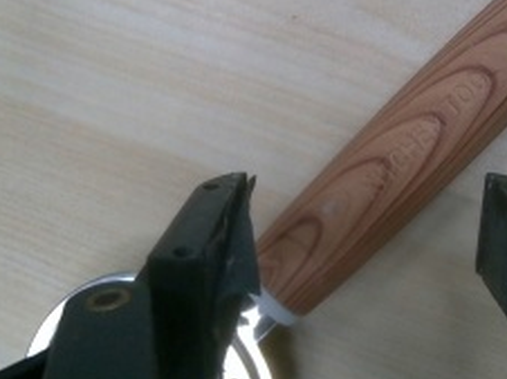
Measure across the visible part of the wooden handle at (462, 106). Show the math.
Actual size: about 2.4 cm
Endpoints: (423, 67), (493, 137)
Apparent size = sqrt((493 - 423)^2 + (137 - 67)^2) = 99 px
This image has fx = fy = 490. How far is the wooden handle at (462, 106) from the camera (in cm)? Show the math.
Distance = focal length * actual size / apparent size = 490 * 2.4 / 99 = 11.9 cm
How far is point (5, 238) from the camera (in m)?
0.153
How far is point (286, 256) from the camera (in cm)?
11.6
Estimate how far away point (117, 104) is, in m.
0.144
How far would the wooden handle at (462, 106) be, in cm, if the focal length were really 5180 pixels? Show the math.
Distance = focal length * actual size / apparent size = 5180 * 2.4 / 99 = 125.6 cm
